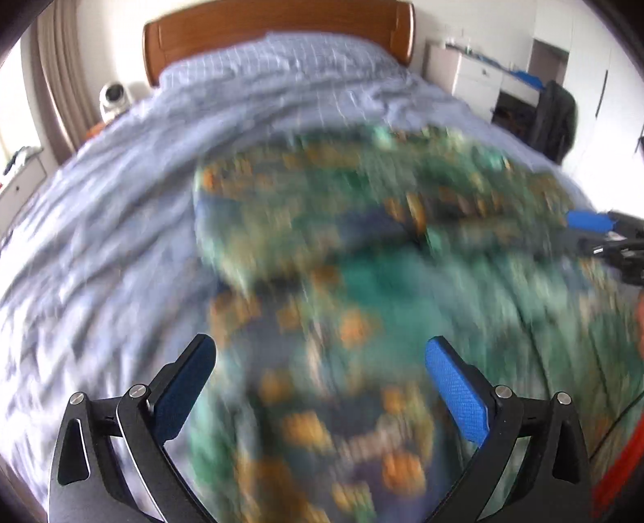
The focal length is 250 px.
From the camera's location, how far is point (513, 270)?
0.189 m

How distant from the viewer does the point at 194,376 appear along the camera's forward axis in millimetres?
80

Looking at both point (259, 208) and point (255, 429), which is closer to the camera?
point (255, 429)

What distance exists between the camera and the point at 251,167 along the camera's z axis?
0.861 feet

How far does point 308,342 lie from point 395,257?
0.324 feet

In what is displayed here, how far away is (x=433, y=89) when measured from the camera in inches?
34.13

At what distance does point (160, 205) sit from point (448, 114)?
0.756 meters

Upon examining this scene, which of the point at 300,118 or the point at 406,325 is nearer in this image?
the point at 406,325

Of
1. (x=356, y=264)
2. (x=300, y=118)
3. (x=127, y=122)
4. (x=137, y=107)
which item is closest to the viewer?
(x=356, y=264)

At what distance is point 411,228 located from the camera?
0.217 meters

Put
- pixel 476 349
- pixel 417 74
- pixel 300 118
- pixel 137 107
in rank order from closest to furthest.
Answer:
pixel 476 349
pixel 300 118
pixel 137 107
pixel 417 74

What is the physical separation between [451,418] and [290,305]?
0.419 ft

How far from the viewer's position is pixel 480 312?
15.9 cm

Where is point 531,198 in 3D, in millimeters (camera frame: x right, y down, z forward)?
(291, -89, 252)

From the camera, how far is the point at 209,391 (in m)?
0.125

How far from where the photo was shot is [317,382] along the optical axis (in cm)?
13.1

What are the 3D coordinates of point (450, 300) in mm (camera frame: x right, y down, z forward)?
(95, 29, 168)

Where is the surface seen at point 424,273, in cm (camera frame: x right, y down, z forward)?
(8.0, 0.9, 18.6)

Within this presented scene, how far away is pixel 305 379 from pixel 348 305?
0.057 meters

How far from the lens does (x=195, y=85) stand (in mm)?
838

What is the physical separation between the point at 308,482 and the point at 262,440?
1.36 inches

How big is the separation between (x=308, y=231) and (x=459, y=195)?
0.175 m

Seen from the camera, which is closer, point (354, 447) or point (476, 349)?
point (354, 447)
